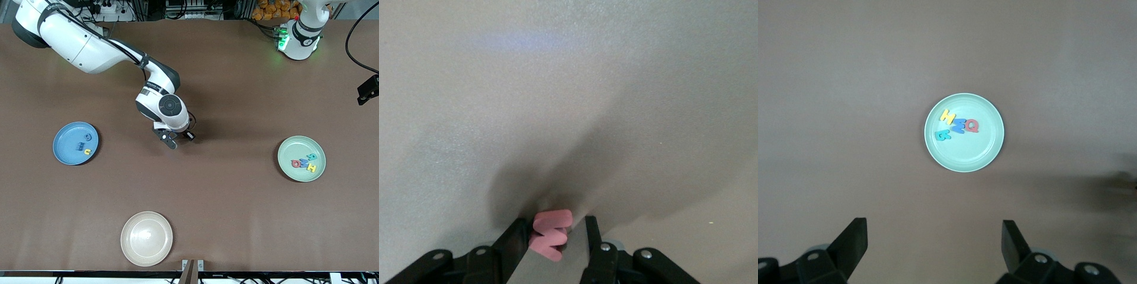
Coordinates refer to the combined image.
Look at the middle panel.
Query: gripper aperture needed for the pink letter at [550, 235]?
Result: around 2.3 cm
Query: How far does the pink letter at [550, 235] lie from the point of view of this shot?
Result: around 14.5 cm
